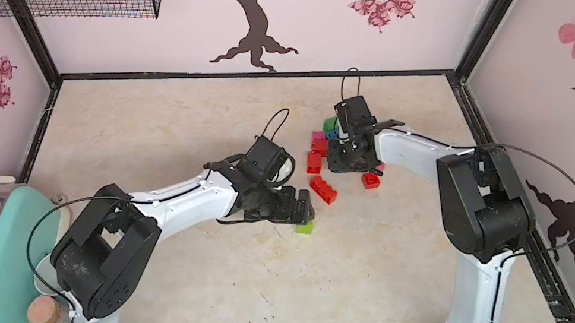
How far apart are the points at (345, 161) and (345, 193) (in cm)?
12.4
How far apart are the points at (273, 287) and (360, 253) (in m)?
0.198
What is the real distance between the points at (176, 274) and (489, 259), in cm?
57.5
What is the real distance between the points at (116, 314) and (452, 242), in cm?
46.2
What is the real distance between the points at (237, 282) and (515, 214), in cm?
52.3
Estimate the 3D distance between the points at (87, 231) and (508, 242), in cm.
52.5
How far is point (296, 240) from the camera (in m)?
0.923
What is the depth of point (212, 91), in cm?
121.7
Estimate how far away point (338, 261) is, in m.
0.894
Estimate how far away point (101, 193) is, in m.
0.511
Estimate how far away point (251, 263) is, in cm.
89.4
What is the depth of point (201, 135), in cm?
111.1
